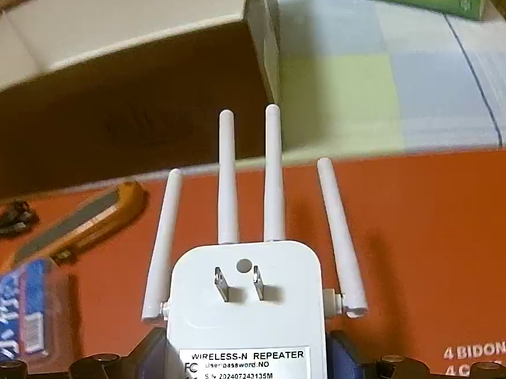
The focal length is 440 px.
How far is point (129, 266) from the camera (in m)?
0.302
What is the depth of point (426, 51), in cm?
35.6
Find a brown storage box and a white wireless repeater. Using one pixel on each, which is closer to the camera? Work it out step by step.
Brown storage box: at (109, 75), depth ≈ 26.1 cm
White wireless repeater: at (244, 308), depth ≈ 13.5 cm
Depths: 13.5 < 26.1
Closer: white wireless repeater
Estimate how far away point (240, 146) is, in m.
0.317
